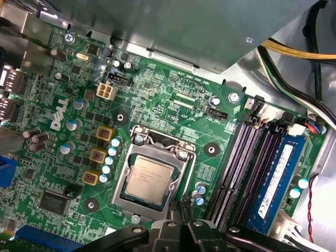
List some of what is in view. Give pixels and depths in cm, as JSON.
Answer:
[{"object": "motherboard", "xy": [158, 89], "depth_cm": 16.0}, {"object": "cpu", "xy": [148, 178], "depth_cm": 15.9}]

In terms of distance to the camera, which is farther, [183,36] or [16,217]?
[16,217]

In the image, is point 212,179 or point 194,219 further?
point 212,179

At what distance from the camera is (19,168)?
16.6 centimetres

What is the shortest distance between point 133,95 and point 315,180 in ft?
0.539

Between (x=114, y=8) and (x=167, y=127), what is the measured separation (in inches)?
3.42

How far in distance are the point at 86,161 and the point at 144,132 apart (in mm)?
52

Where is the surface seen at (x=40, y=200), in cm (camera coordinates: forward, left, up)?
(16.7, 10.3, -5.8)

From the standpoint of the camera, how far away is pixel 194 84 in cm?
15.9

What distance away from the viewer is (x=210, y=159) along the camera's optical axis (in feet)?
0.536

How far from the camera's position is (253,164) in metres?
0.159

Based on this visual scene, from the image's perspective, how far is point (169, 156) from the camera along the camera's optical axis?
15.7cm

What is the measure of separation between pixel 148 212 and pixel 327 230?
15.3 cm

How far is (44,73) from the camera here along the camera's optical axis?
0.505 feet

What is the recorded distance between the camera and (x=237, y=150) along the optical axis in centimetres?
15.8

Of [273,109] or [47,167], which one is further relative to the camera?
[47,167]

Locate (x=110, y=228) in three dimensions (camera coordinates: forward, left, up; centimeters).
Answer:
(16.9, 4.6, -8.1)

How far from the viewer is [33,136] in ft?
0.498
